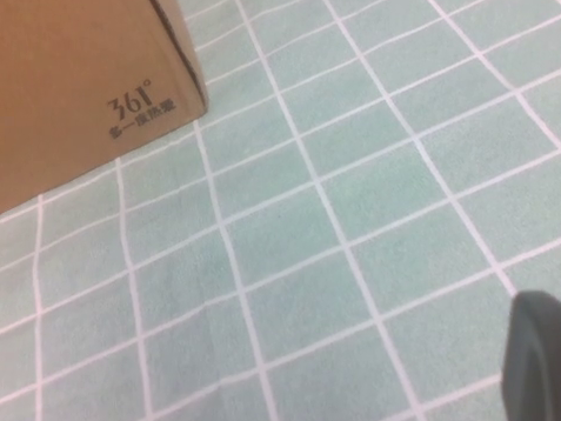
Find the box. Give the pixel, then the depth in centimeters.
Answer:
(26,71), 33.1 centimetres
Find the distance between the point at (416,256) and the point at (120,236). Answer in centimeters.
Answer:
14.7
